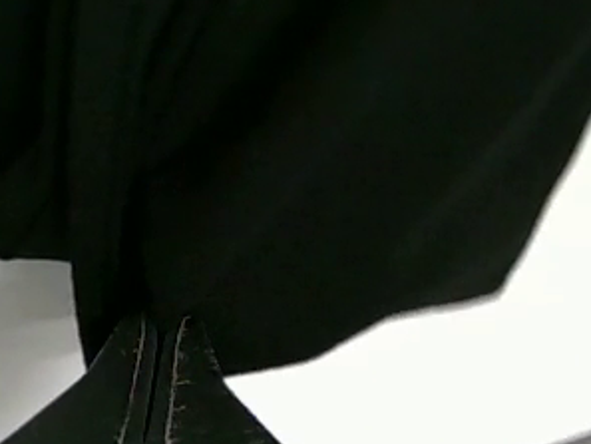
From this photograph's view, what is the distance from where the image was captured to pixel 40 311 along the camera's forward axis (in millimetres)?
173

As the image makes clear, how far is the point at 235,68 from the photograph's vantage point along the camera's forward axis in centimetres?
17.2

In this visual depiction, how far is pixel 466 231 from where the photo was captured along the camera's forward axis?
0.241 m

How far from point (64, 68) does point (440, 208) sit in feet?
0.384

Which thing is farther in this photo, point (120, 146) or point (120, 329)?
point (120, 146)

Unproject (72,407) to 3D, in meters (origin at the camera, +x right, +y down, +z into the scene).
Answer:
(-0.028, 0.023, 0.095)

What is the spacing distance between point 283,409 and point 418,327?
5.1 cm

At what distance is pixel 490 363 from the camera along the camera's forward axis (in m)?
0.283

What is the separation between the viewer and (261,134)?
180 millimetres

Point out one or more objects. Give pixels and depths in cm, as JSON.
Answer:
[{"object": "clothing", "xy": [329, 20], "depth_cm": 18.1}]

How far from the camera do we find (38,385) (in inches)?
7.12

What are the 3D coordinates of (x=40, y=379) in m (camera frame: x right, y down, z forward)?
(-0.061, 0.038, 0.180)

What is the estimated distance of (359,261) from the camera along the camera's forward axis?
0.710 feet

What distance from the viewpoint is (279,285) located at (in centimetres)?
20.5

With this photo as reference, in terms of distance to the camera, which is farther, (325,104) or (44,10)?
(325,104)

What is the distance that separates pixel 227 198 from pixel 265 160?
0.013 metres

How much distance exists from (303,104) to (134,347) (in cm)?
8.2

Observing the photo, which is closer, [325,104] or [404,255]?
[325,104]
